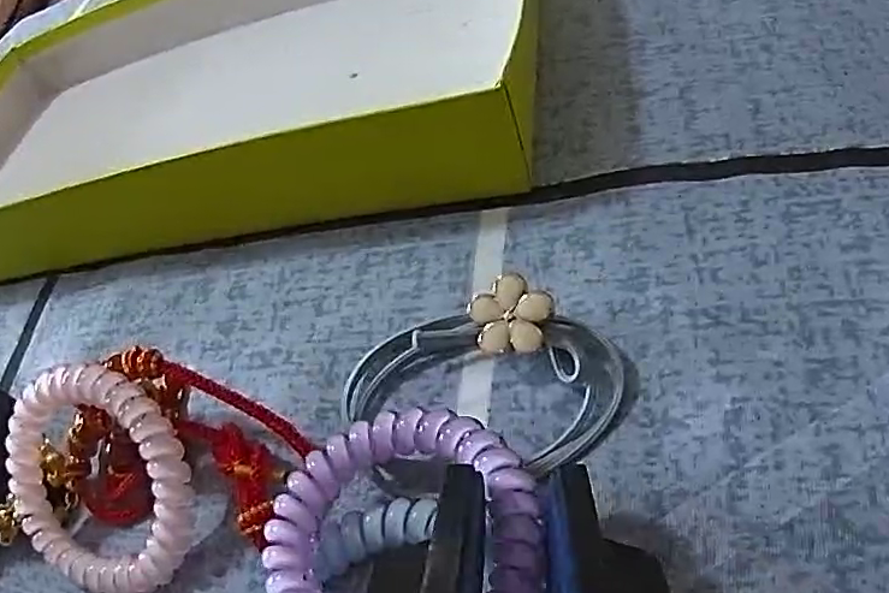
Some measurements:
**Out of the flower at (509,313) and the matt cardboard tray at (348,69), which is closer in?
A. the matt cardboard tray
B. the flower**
B

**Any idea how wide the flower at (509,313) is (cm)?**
1.7 centimeters

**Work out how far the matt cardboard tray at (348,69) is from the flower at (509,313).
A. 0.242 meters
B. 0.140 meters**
B

